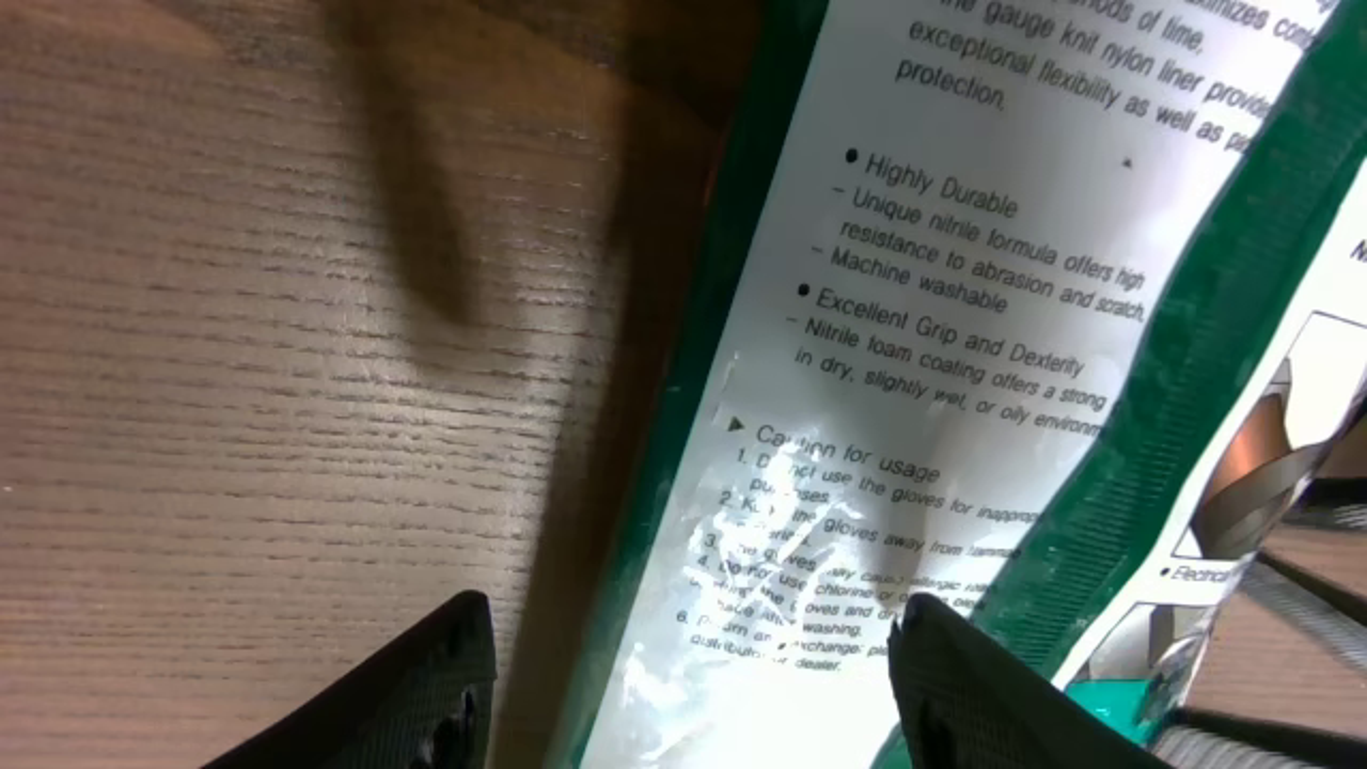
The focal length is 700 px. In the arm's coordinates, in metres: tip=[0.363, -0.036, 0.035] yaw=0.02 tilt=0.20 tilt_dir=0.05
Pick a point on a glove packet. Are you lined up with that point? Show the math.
Glove packet: pixel (737, 565)
Spot straight below the gripper: (661, 553)
Offset right in the image ≈ 0.012 m
Offset up in the image ≈ -0.001 m
Image right, in the arm's axes = (cos(yaw), sin(yaw)) = (cos(0.02), sin(0.02)) = (1.000, 0.020)
Image up, in the arm's axes = (-sin(yaw), cos(yaw)) = (-0.020, 1.000)
Move = offset right × image right + offset up × image up = 0.012 × (1.000, 0.020) + (-0.001) × (-0.020, 1.000) = (0.012, -0.001) m
New position = tip + move = (0.363, -0.036) + (0.012, -0.001) = (0.375, -0.037) m
Distance to move = √(0.012² + (-0.001)²) = 0.012 m
Lined up (within 0.02 m)? 0.012 < 0.02, so yes
